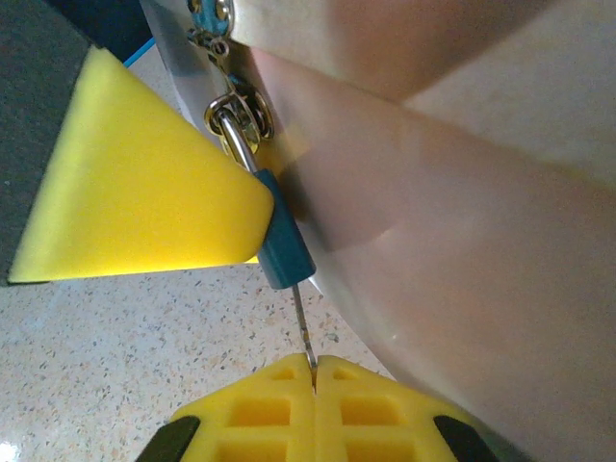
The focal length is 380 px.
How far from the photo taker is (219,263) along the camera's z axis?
0.226 ft

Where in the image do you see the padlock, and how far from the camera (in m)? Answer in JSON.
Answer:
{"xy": [281, 242], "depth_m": 0.081}

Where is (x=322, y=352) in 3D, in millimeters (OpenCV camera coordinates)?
(6, 53, 168)

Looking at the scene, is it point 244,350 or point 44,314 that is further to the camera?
point 44,314

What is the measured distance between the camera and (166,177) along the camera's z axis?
0.059 m

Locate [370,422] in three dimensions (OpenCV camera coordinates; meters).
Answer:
(0.012, 0.036, 0.072)

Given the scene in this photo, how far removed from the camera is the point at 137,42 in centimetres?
60.8

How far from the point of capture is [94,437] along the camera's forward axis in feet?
0.655

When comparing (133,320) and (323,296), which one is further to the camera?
(133,320)

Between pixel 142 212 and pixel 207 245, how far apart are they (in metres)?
0.013

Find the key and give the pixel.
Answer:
(300, 322)

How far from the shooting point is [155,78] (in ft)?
1.553

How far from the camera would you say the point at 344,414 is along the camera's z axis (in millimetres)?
70

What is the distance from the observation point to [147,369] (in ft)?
0.686

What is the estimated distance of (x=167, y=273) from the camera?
0.248 meters

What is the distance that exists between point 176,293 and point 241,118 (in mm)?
169

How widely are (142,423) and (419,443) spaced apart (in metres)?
0.180

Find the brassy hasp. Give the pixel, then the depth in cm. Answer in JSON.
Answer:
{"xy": [248, 110], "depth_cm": 9.0}

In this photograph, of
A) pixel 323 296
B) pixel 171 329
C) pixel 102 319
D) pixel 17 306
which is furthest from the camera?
pixel 17 306

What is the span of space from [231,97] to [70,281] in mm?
275
